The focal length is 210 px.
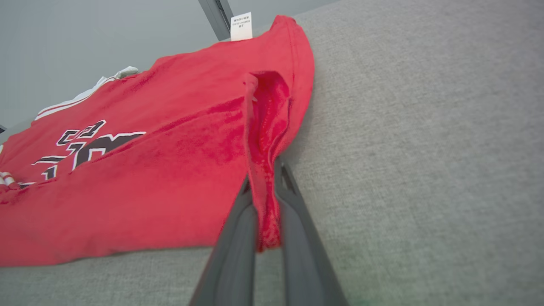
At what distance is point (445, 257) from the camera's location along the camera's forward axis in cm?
8.1

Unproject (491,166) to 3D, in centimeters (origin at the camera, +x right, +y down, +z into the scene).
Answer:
(10.5, 0.7, 9.3)

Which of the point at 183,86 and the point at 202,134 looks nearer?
the point at 202,134

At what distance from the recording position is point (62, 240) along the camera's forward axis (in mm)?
126

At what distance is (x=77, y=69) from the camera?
0.597 meters

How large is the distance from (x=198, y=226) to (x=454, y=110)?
0.156 metres

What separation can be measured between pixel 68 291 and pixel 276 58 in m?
0.214

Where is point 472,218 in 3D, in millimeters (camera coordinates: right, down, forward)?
(87, 29, 85)

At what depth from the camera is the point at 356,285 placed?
84 millimetres

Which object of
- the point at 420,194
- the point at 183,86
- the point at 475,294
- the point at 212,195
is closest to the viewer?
the point at 475,294

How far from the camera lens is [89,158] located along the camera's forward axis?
0.164 metres

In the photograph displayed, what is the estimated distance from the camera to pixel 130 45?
1.812 ft

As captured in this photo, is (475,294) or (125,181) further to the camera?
(125,181)

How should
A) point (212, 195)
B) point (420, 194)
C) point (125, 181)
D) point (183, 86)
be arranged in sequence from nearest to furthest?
point (420, 194), point (212, 195), point (125, 181), point (183, 86)

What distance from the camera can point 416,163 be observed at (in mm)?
104

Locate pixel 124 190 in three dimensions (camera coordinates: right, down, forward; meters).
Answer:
(-0.096, 0.026, 0.135)

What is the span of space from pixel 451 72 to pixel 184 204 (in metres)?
0.185

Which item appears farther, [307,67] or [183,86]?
[183,86]

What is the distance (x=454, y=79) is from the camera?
126mm

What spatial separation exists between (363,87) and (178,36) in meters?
0.566

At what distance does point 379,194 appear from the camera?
0.101m

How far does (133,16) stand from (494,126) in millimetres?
680

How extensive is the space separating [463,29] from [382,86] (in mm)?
90
